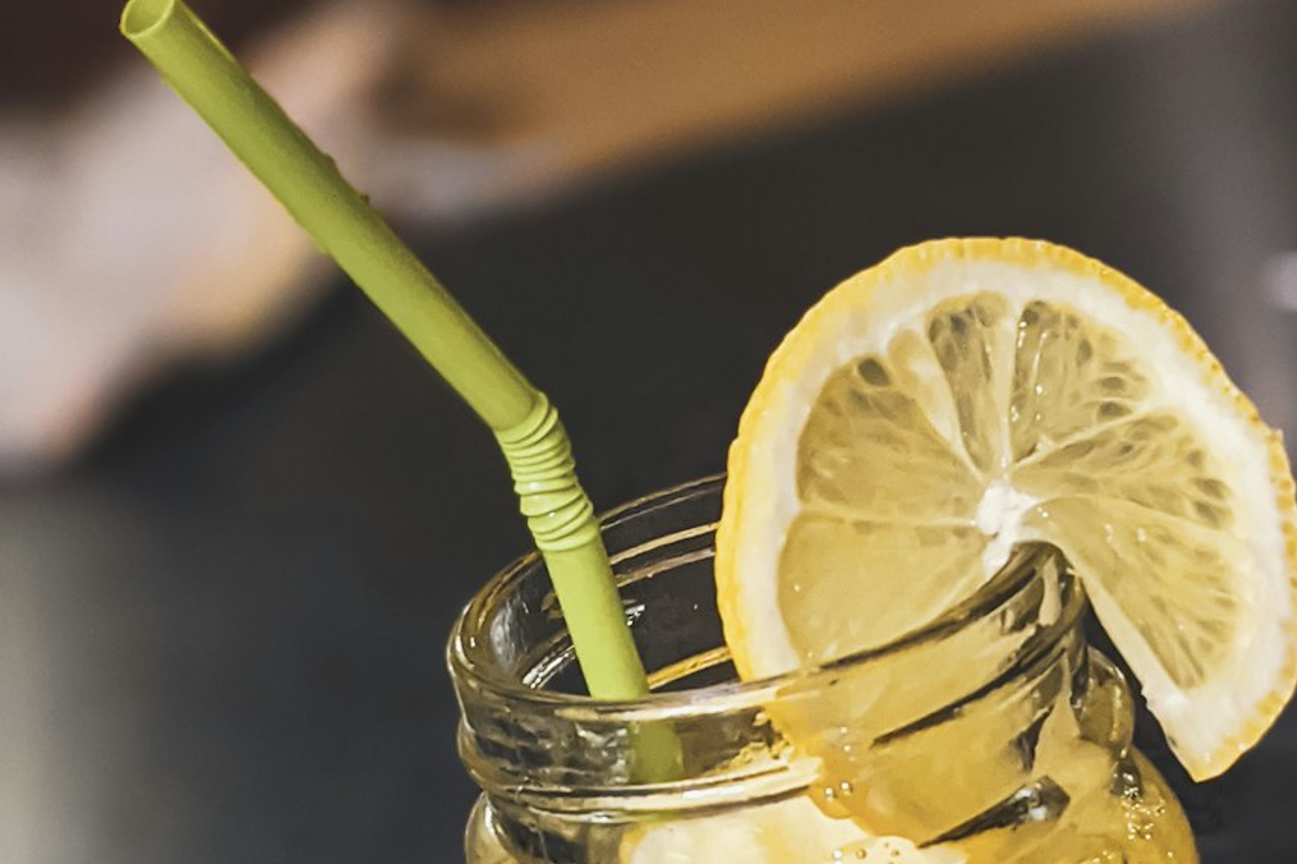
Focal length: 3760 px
What's the camera depth reading for the lemon slice?
About 399 mm
In this image, is pixel (570, 785) over 1000 mm away from the camera? (yes/no)
No
How far is the green straw near (415, 318) located from the jar mouth near (732, 698)?
About 49 mm
What depth would a depth sensor at the camera report for the green straw?
About 367 mm
